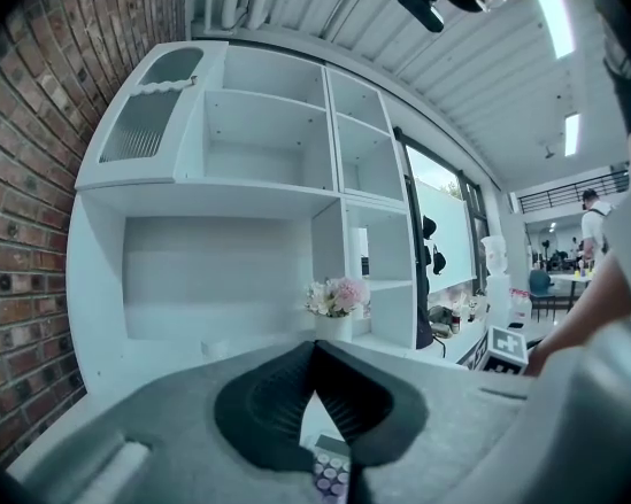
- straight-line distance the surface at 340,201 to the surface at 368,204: 0.094 m
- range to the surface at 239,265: 0.616 m
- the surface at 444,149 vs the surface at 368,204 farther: the surface at 444,149
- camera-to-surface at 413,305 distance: 0.527 m
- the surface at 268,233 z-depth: 0.668 m
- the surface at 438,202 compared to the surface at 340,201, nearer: the surface at 340,201
